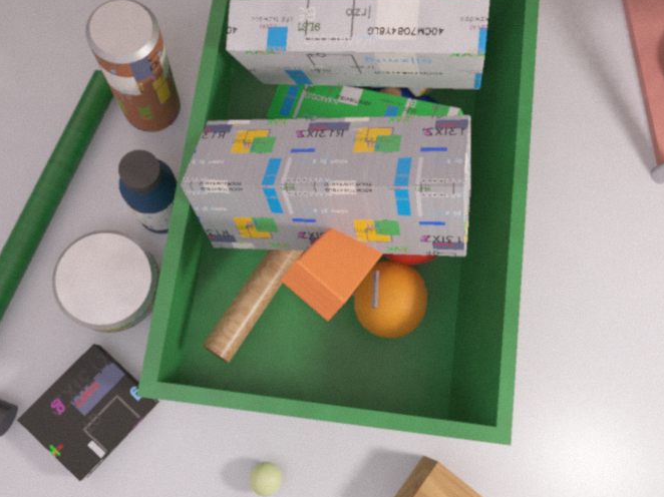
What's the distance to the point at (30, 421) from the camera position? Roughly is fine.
~49 centimeters

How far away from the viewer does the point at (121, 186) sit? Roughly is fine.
~48 centimeters

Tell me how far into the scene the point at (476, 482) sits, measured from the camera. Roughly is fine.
~54 centimeters

